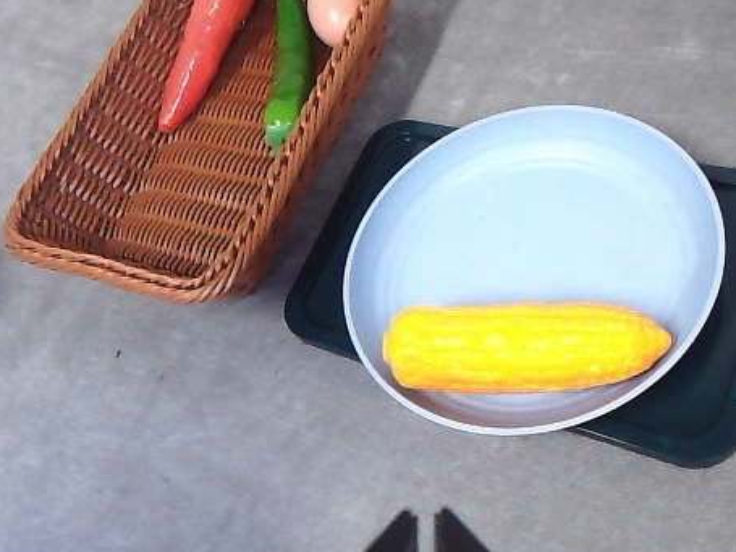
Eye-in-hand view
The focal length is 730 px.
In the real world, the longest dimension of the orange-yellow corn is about 13.6 centimeters.
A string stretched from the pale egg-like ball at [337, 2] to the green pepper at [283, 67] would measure 5.4 centimeters.
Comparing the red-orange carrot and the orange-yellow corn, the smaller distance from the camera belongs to the orange-yellow corn.
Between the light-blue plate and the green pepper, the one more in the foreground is the light-blue plate.
